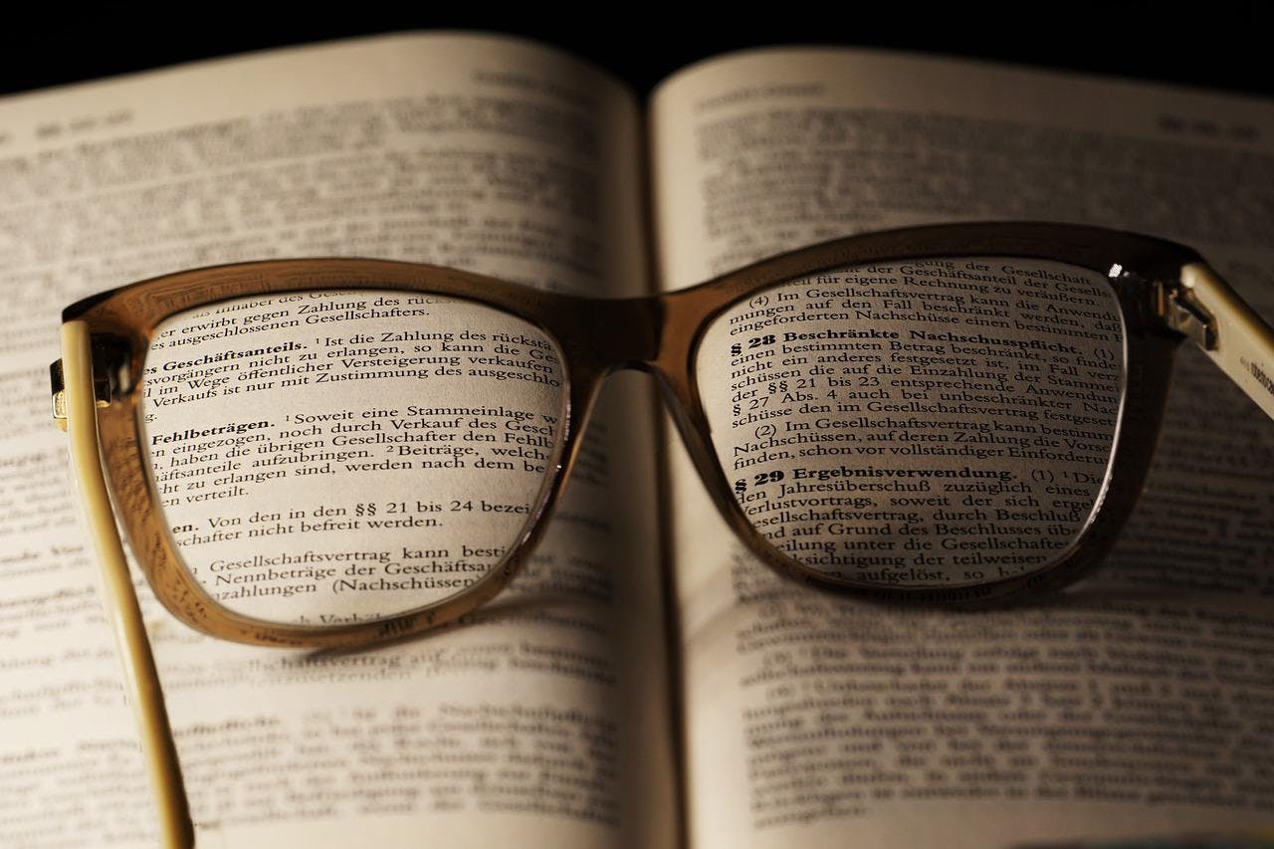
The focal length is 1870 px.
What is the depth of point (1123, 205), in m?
0.273
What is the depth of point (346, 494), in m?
0.226
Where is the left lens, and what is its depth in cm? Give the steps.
Pixel: (348, 448)
Opposite edges: (149, 467), (558, 425)
Span in pixels = √((558 - 149)² + (467 - 425)²) = 411 px
Real span ≈ 5.0 cm
Depth = focal length × real span / span in pixels = 1870 × 5.0 / 411 = 22.7 cm
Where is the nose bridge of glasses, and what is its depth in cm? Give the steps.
Pixel: (612, 334)
Opposite edges: (559, 340), (661, 326)
Span in pixels = √((661 - 559)² + (340 - 326)²) = 103 px
Real span ≈ 1.3 cm
Depth = focal length × real span / span in pixels = 1870 × 1.3 / 103 = 23.6 cm
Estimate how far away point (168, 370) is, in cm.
23.1
